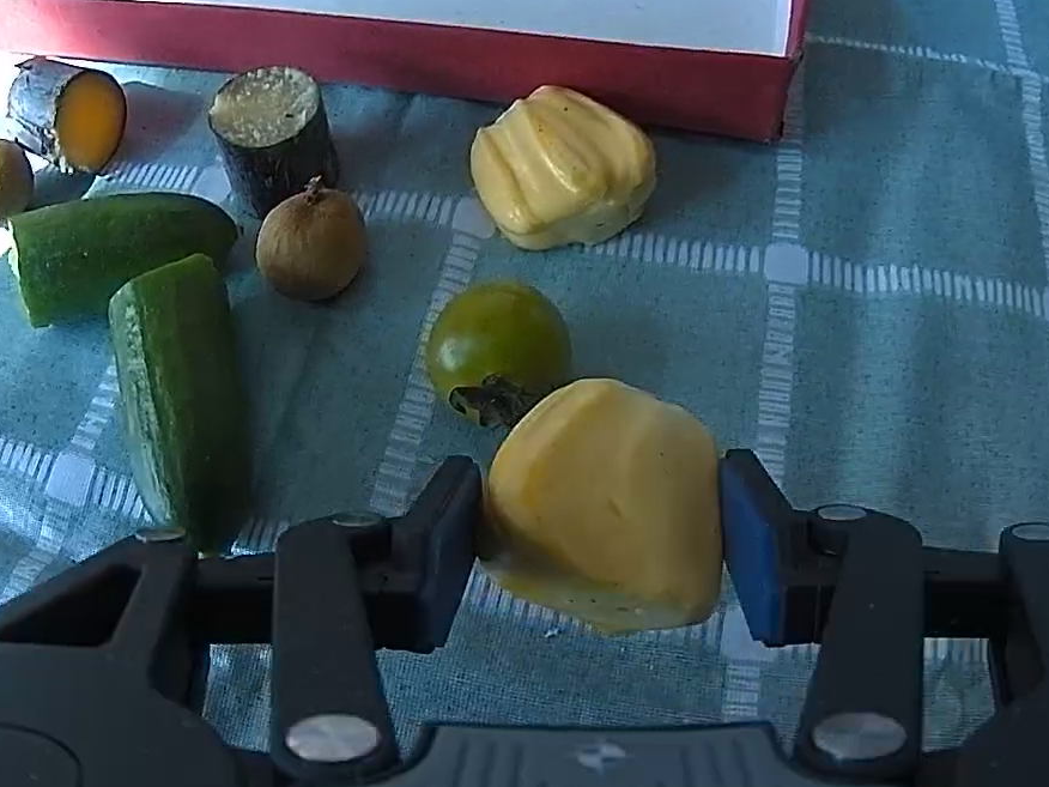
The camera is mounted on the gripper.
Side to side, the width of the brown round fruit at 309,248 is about 3.2 centimetres.
